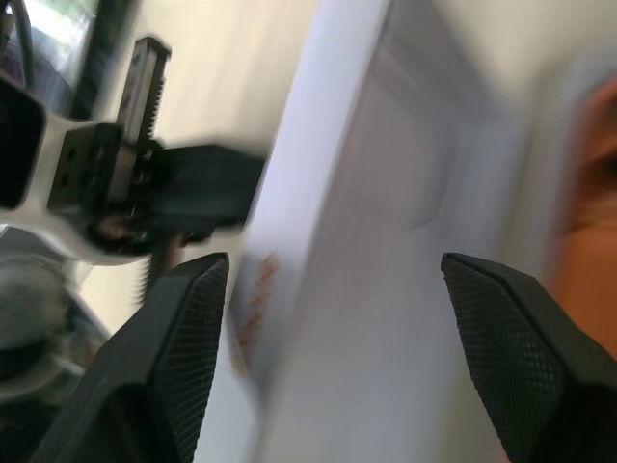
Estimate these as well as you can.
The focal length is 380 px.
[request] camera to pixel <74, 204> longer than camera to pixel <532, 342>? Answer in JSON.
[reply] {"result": true}
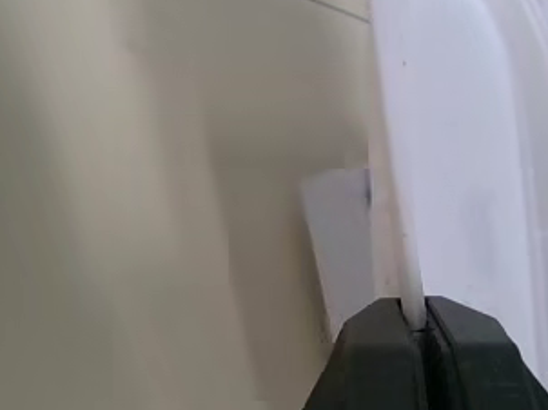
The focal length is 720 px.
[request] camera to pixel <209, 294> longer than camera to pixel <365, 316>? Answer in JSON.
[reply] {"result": true}
